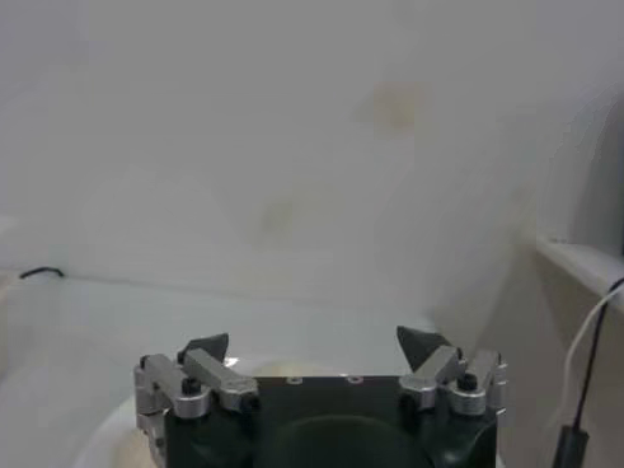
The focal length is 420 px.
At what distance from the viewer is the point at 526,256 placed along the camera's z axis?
2.310ft

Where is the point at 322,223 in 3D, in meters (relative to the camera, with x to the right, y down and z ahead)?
(0.015, -0.017, 0.666)

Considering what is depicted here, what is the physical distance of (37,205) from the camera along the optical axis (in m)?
0.631

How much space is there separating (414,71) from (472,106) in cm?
10.1

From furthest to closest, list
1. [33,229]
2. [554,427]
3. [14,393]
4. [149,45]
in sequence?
[554,427] → [33,229] → [149,45] → [14,393]

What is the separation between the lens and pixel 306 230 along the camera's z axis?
66.8cm

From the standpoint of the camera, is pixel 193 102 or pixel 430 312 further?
pixel 430 312

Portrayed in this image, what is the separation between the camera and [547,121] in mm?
646

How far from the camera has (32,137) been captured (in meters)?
0.611

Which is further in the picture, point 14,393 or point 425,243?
point 425,243

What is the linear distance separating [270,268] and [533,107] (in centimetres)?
47.1

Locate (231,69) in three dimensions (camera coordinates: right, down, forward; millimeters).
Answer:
(-114, -232, 591)

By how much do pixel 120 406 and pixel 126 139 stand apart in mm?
381

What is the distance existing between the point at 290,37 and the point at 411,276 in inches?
16.23

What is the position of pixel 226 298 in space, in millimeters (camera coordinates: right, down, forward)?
(-147, 110, 712)

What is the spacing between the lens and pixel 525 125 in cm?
64.5

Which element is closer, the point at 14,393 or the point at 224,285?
the point at 14,393

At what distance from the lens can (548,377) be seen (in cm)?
77.2

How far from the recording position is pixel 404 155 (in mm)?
644

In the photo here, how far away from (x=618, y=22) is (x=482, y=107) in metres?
0.217

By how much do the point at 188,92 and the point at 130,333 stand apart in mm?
358

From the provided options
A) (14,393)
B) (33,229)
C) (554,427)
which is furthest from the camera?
(554,427)

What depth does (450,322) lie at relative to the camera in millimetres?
730
